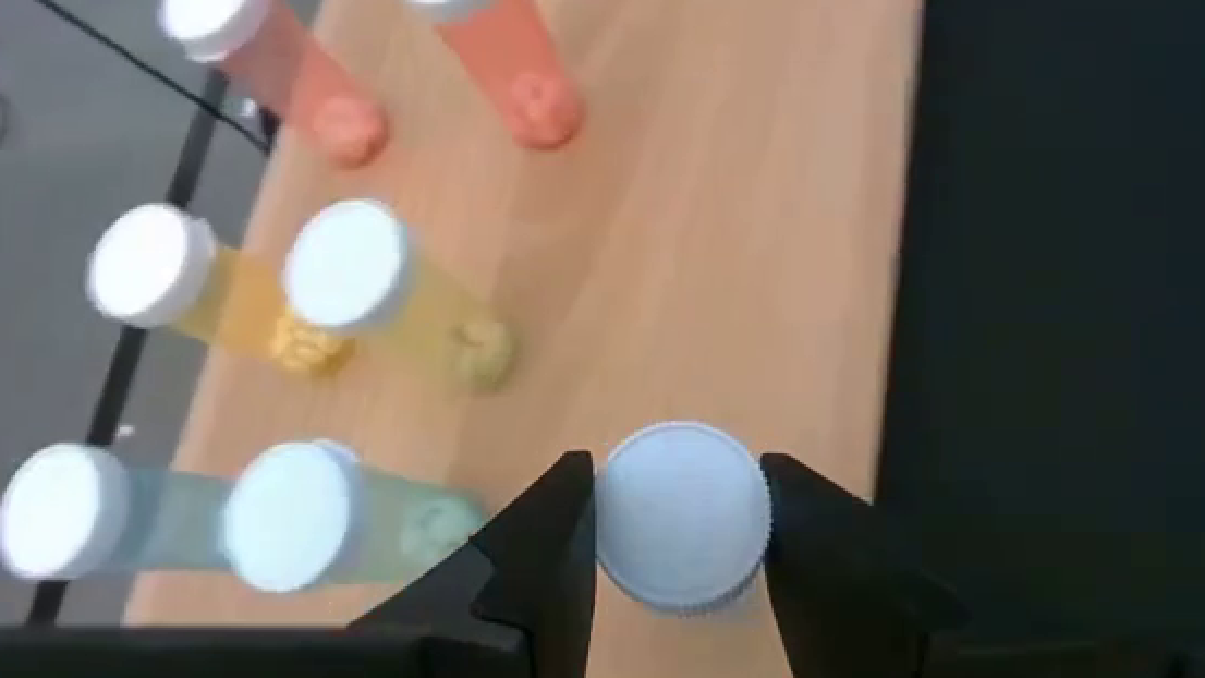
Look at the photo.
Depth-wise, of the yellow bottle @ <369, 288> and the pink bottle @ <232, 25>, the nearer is the yellow bottle.
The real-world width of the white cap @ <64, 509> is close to 0.025 m.
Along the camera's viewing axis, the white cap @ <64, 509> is 0.135 m out.
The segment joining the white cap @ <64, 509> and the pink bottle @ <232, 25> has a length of 0.114 m.
